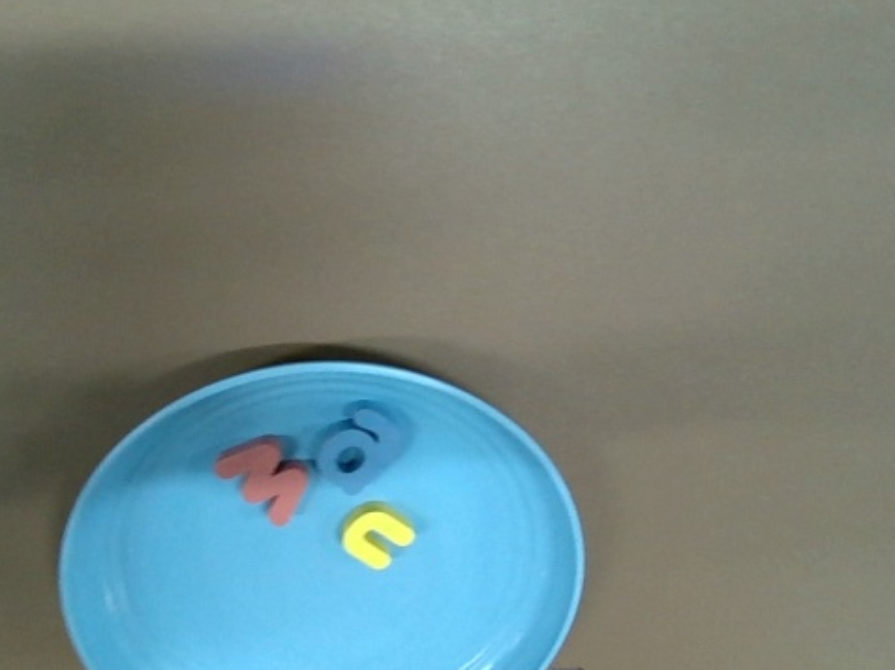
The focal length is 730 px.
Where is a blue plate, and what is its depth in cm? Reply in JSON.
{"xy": [263, 650], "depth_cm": 31.0}
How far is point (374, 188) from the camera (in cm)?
23.6
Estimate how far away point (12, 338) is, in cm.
24.7
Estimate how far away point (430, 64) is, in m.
0.22
